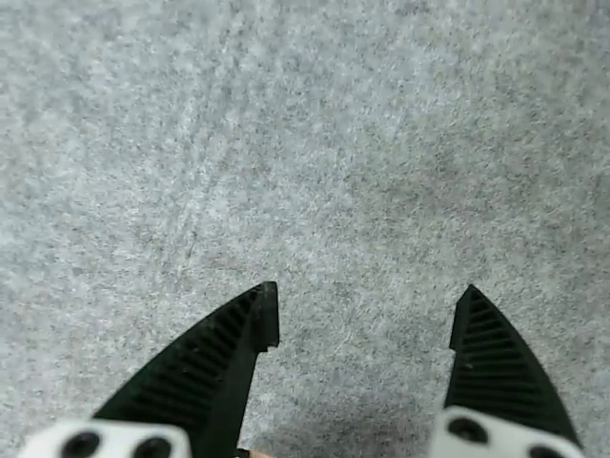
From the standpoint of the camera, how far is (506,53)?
0.158 metres

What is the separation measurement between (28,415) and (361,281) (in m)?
0.178

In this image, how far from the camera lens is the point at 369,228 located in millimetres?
181

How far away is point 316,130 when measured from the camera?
0.167 meters

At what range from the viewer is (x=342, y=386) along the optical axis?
209mm

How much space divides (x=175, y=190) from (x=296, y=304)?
7.2 cm

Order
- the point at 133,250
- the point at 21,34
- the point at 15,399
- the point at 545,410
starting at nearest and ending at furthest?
the point at 545,410 < the point at 21,34 < the point at 133,250 < the point at 15,399

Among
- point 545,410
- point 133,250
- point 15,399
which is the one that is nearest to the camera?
point 545,410

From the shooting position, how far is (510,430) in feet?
0.235

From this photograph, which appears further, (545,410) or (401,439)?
(401,439)

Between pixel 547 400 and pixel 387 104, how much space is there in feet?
0.374

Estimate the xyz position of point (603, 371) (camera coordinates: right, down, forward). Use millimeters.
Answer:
(149, 71, 208)

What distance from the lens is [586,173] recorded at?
0.570 feet

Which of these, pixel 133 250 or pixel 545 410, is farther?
pixel 133 250

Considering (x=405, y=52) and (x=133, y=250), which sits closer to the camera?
(x=405, y=52)

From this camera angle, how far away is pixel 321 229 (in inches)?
7.13

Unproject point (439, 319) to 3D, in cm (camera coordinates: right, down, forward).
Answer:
(6.6, 4.3, 19.7)

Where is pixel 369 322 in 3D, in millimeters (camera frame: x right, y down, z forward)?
(34, 45, 197)

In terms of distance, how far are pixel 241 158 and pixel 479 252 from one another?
0.108 meters

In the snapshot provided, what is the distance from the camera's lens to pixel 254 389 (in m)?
0.208

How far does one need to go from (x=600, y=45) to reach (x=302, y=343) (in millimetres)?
167

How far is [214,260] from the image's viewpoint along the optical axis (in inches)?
7.31

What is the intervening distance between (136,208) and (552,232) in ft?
0.567
